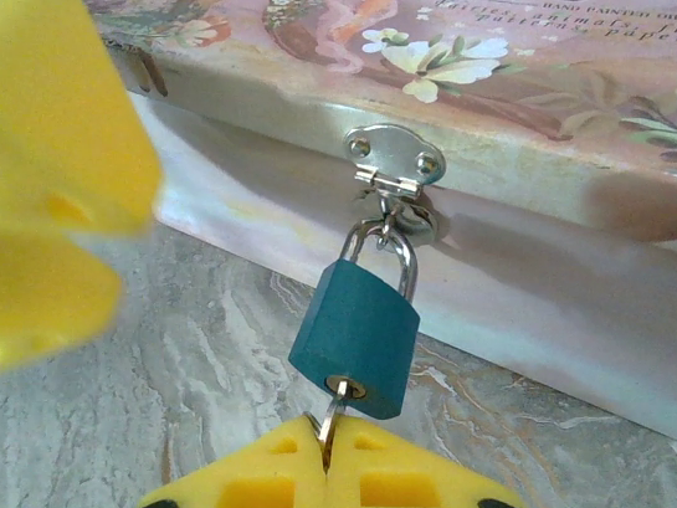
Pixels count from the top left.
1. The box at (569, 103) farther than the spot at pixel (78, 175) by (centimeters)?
3.4 centimeters
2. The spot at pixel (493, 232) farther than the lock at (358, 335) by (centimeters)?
2.2 centimeters
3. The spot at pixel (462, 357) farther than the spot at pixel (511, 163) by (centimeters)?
6.4 centimeters
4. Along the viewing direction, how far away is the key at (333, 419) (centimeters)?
8.8 centimeters
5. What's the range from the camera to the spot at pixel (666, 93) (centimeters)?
9.7 centimeters
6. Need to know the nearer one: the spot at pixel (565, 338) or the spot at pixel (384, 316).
the spot at pixel (384, 316)
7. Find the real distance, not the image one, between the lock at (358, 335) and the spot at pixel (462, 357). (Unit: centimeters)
7.8 centimeters
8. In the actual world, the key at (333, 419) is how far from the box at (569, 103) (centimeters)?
7.7 centimeters
